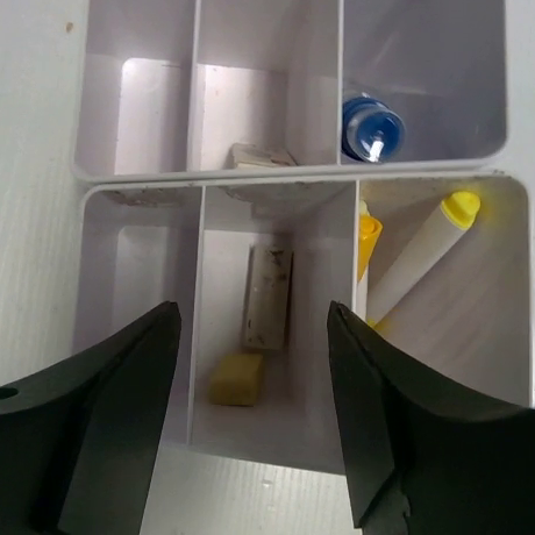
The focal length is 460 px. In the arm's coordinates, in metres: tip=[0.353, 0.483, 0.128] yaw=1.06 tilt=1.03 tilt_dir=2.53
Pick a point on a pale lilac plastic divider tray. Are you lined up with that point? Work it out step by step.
Pale lilac plastic divider tray: at (137, 268)
Going straight down, the gripper lands at: (230, 316)
Error right in the image ~ -0.051 m
Error up in the image ~ 0.025 m
Image right, in the arm's axes = (cos(yaw), sin(yaw)) = (cos(1.06), sin(1.06)) = (0.489, 0.872)
Image up, in the arm's axes = (-sin(yaw), cos(yaw)) = (-0.872, 0.489)
Move = error right * image right + error up * image up = -0.051 * (0.489, 0.872) + 0.025 * (-0.872, 0.489) = (-0.047, -0.032) m
Goal = tip + move = (0.353, 0.483) + (-0.047, -0.032) = (0.306, 0.451) m
Length of the move = sqrt((-0.047)**2 + (-0.032)**2) = 0.057 m
Lined up (within 0.02 m)? 0.057 >= 0.02, so no
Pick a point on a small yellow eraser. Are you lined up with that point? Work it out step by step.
Small yellow eraser: at (236, 377)
Going straight down, the gripper lands at: (230, 316)
Error right in the image ~ 0.001 m
Error up in the image ~ -0.028 m
Image right, in the arm's axes = (cos(yaw), sin(yaw)) = (cos(1.06), sin(1.06)) = (0.489, 0.872)
Image up, in the arm's axes = (-sin(yaw), cos(yaw)) = (-0.872, 0.489)
Move = error right * image right + error up * image up = 0.001 * (0.489, 0.872) + (-0.028) * (-0.872, 0.489) = (0.025, -0.013) m
Goal = tip + move = (0.353, 0.483) + (0.025, -0.013) = (0.378, 0.470) m
Length of the move = sqrt(0.025**2 + (-0.013)**2) = 0.028 m
Lined up (within 0.02 m)? 0.028 >= 0.02, so no
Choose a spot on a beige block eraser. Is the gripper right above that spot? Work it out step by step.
Beige block eraser: at (270, 294)
Going straight down, the gripper lands at: (230, 316)
Error right in the image ~ 0.020 m
Error up in the image ~ 0.013 m
Image right, in the arm's axes = (cos(yaw), sin(yaw)) = (cos(1.06), sin(1.06)) = (0.489, 0.872)
Image up, in the arm's axes = (-sin(yaw), cos(yaw)) = (-0.872, 0.489)
Move = error right * image right + error up * image up = 0.020 * (0.489, 0.872) + 0.013 * (-0.872, 0.489) = (-0.002, 0.024) m
Goal = tip + move = (0.353, 0.483) + (-0.002, 0.024) = (0.351, 0.507) m
Length of the move = sqrt((-0.002)**2 + 0.024**2) = 0.024 m
Lined up (within 0.02 m)? 0.024 >= 0.02, so no
